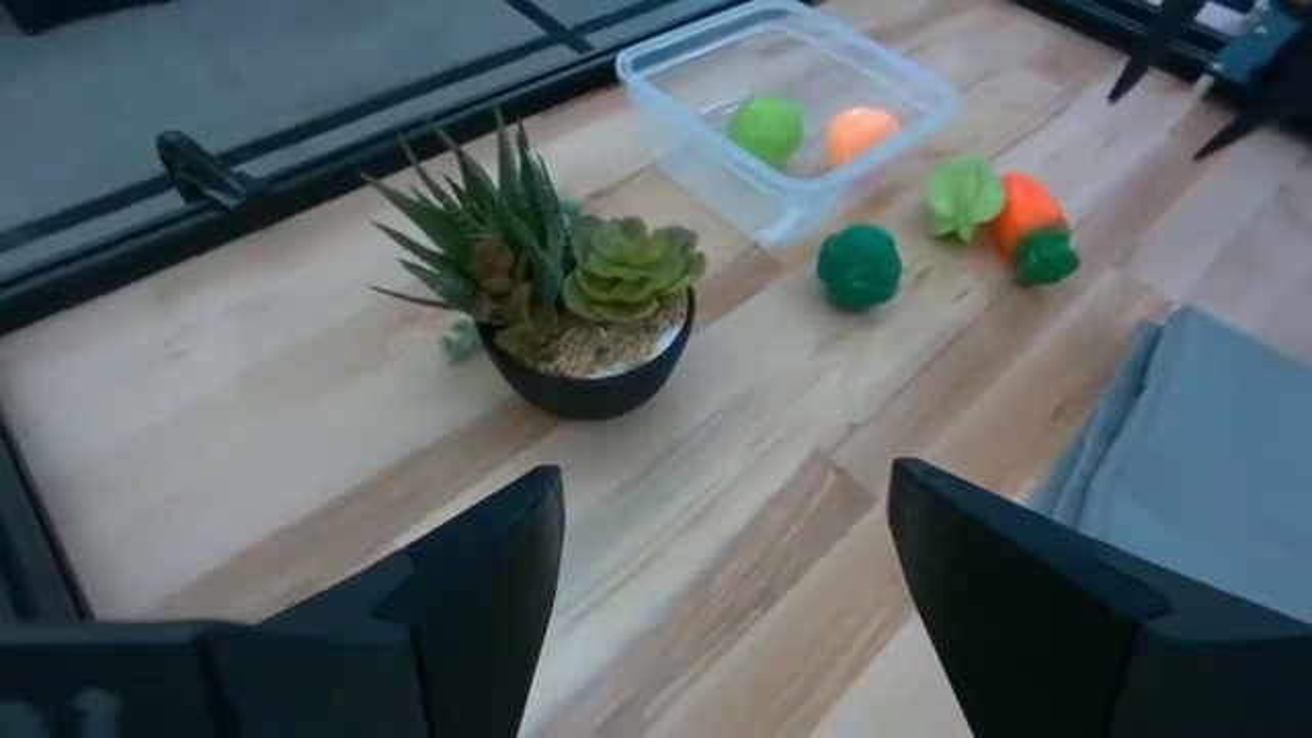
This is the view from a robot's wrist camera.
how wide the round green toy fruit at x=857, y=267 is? 4.1 centimeters, roughly.
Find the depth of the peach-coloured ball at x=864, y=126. The peach-coloured ball at x=864, y=126 sits about 42.7 centimeters away.
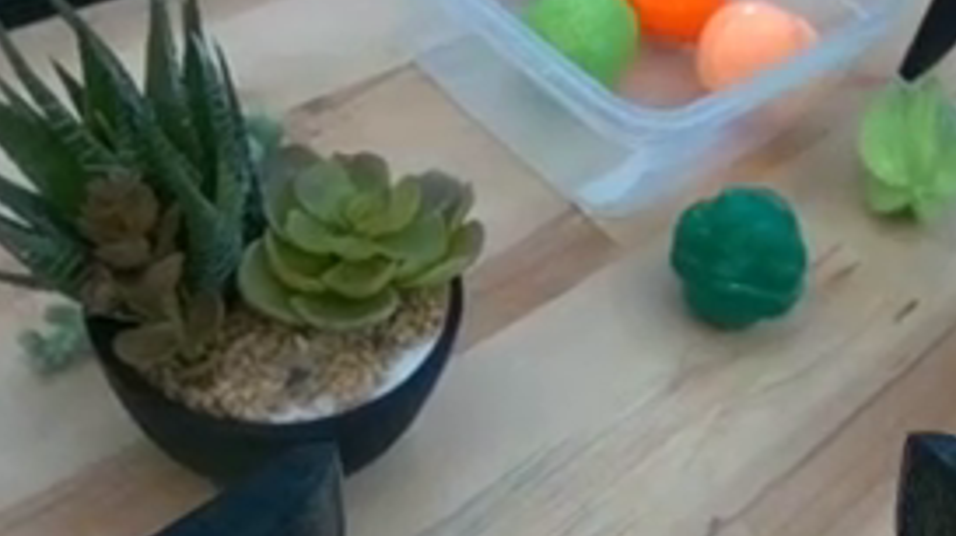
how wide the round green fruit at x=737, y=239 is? 4.3 centimeters, roughly.
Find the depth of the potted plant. The potted plant sits about 29.3 centimeters away.
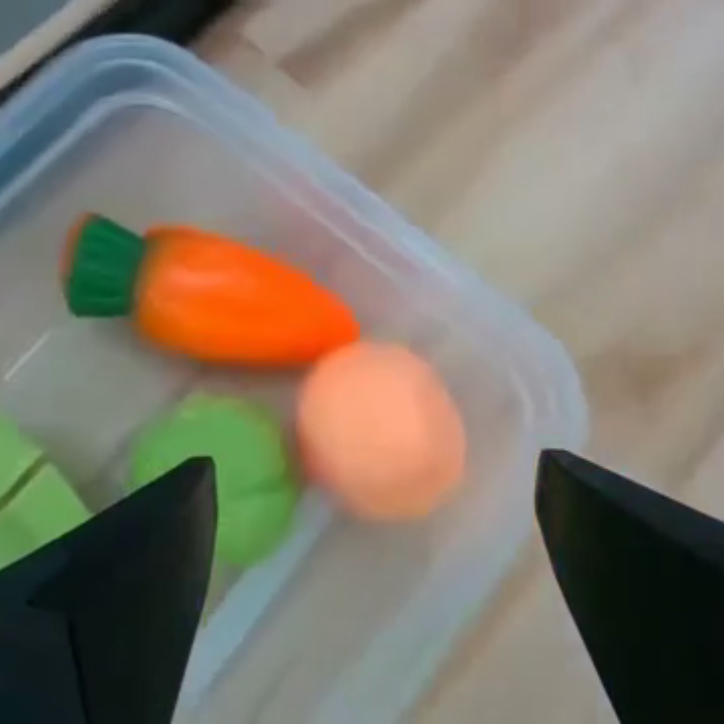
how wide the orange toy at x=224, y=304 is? 3.6 centimeters, roughly.
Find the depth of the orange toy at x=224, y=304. The orange toy at x=224, y=304 sits about 18.9 centimeters away.
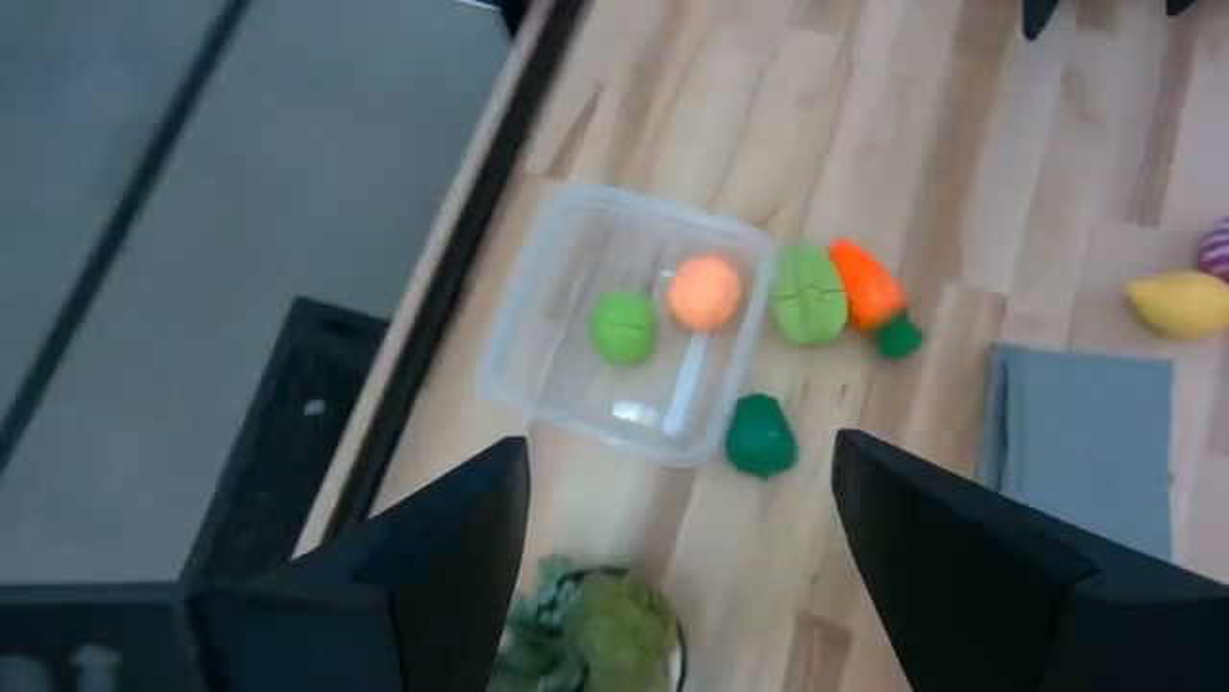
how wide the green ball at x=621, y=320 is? 4.7 centimeters, roughly.
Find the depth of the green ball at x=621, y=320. The green ball at x=621, y=320 sits about 44.4 centimeters away.
